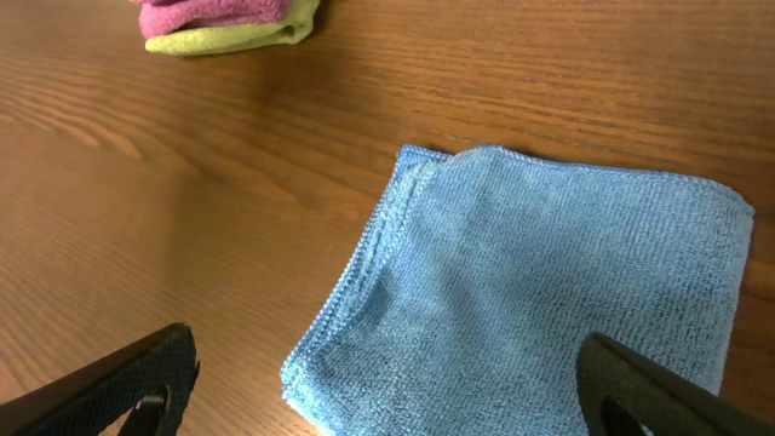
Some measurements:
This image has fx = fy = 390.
The blue cloth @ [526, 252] sits 163 millimetres from the camera.
The off-center distance of the blue cloth from the gripper centerline is 59 millimetres to the right.
